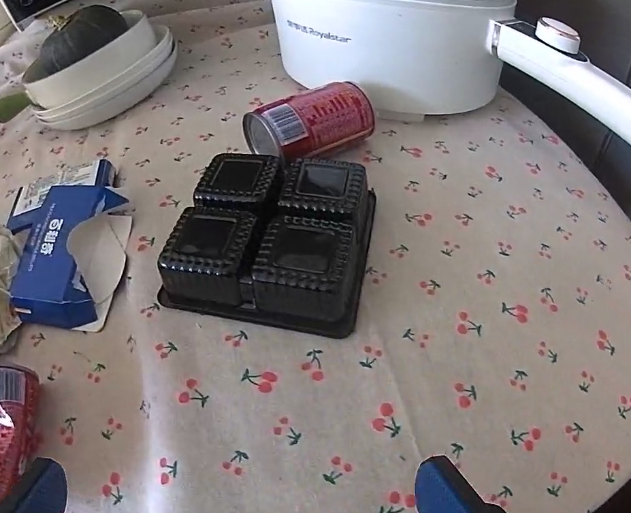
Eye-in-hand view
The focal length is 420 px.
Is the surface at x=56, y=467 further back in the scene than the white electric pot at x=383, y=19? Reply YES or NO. NO
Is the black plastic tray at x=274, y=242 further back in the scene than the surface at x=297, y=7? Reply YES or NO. NO
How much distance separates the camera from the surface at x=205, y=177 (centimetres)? 25.6 centimetres
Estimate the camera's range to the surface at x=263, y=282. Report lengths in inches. 8.0 inches
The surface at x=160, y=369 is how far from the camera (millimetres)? 204 millimetres
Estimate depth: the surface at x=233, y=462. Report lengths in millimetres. 175 millimetres
